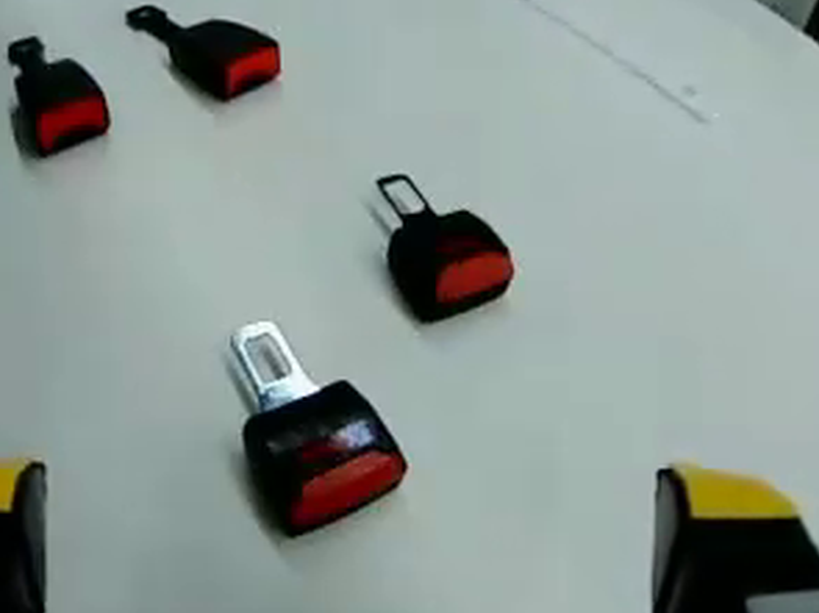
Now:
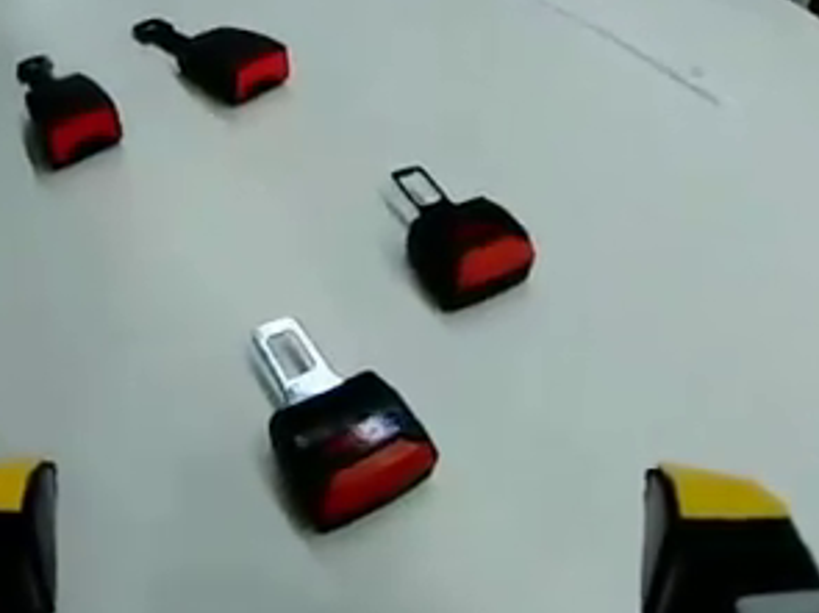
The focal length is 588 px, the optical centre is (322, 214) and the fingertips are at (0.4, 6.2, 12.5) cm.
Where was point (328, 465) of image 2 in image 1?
[300, 472]
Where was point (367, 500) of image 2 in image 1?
[337, 508]
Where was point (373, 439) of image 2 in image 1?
[345, 449]
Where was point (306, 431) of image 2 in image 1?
[280, 437]
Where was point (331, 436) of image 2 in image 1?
[304, 444]
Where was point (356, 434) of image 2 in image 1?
[329, 443]
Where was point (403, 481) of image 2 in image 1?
[373, 491]
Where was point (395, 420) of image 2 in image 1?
[368, 431]
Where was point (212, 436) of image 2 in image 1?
[187, 438]
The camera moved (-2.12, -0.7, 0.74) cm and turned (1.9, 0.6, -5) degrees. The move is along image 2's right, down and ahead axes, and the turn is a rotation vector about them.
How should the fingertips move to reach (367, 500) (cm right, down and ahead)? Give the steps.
In image 1: (337, 508)
Lens distortion: too large to triangulate
Depth ≈ 19.0 cm
Right of the camera ≈ 1.6 cm
Down from the camera ≈ 10.1 cm
Offset = (right, down, depth) − fingertips = (1.6, 10.1, 19.0) − (0.4, 6.2, 12.5) = (1.2, 3.9, 6.5) cm
Between the fingers? no
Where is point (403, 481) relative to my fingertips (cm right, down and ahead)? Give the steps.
In image 1: (373, 491)
Lens distortion: too large to triangulate
Depth ≈ 19.4 cm
Right of the camera ≈ 2.9 cm
Down from the camera ≈ 9.6 cm
Offset = (right, down, depth) − fingertips = (2.9, 9.6, 19.4) − (0.4, 6.2, 12.5) = (2.5, 3.4, 6.9) cm
Between the fingers? no
